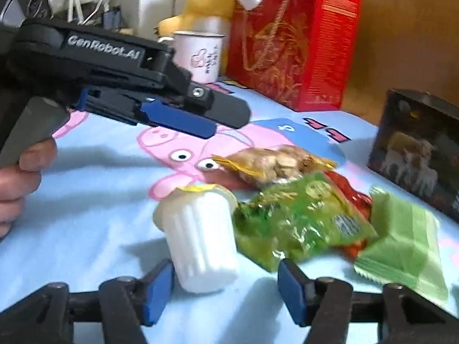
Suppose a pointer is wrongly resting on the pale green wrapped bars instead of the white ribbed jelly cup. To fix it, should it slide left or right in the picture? left
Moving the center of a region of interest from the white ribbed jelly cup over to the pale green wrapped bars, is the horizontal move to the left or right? right
